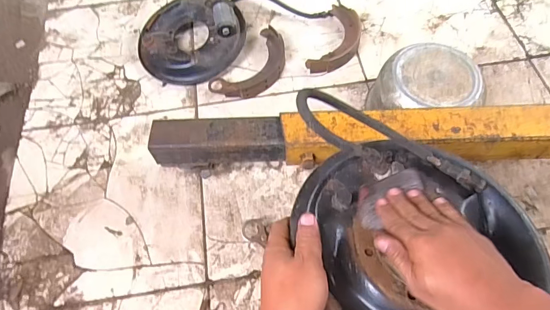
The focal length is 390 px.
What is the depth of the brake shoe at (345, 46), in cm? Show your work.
Edges: (344, 6), (313, 73)
Physical size across the line of sight: about 18.5 cm
Apparent size = sqrt((344 - 313)^2 + (73 - 6)^2) = 74 px
Depth = focal length * physical size / apparent size = 390 * 18.5 / 74 = 97.5 cm
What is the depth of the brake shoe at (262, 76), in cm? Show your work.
Edges: (212, 92), (275, 30)
Physical size across the line of sight: about 21.6 cm
Apparent size = sqrt((275 - 212)^2 + (92 - 30)^2) = 88 px
Depth = focal length * physical size / apparent size = 390 * 21.6 / 88 = 95.7 cm
